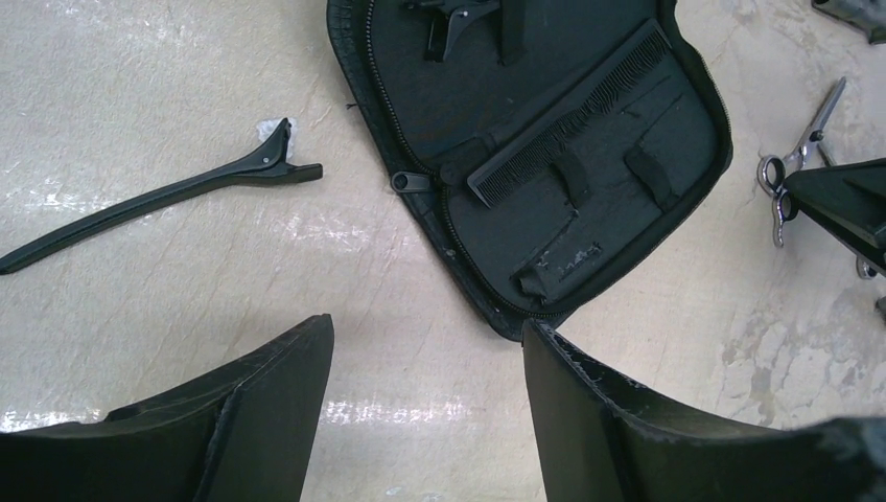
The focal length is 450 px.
left or right from the gripper to the black comb located at (588, 99)	right
TCP approach offset of the black comb located at (588, 99) (cm)	15.1
